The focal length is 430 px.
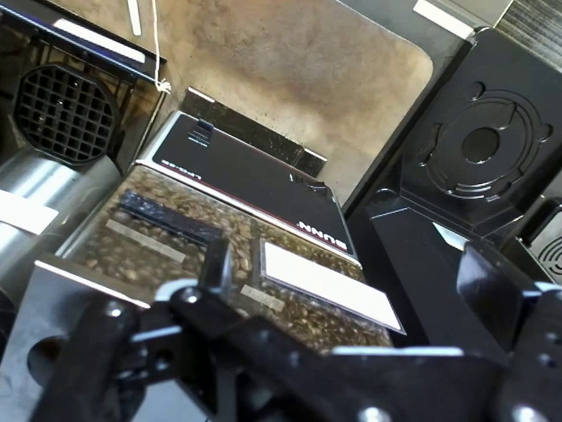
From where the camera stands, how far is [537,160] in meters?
0.621

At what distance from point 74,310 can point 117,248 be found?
0.138 feet

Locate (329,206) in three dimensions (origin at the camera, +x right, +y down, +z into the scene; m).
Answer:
(0.049, -0.005, 0.437)

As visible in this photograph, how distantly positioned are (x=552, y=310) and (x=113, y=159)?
0.511 m

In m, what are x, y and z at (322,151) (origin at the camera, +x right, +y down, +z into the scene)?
(0.059, -0.084, 0.608)

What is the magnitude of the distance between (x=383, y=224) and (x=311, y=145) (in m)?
0.147

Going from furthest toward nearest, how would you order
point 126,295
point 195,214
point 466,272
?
point 195,214
point 126,295
point 466,272

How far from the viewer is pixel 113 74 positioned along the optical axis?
44.9 cm

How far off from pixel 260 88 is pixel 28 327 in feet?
1.428

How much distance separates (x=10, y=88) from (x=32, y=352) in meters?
0.481

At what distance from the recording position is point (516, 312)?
13.0 cm

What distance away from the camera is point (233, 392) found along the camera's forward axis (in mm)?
96

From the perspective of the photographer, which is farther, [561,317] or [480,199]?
[480,199]

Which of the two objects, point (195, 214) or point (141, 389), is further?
point (195, 214)

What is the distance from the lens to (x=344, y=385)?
76 mm

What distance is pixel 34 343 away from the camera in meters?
0.197

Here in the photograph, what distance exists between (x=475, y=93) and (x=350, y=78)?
6.53 inches

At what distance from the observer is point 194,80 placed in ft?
1.817

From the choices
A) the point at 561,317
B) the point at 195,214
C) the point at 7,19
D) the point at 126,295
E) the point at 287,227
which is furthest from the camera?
the point at 7,19

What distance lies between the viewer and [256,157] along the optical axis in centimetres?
45.1

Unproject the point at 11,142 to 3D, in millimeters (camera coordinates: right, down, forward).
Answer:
(-370, -94, 579)

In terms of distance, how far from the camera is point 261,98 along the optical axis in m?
0.569

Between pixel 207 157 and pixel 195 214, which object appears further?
pixel 207 157
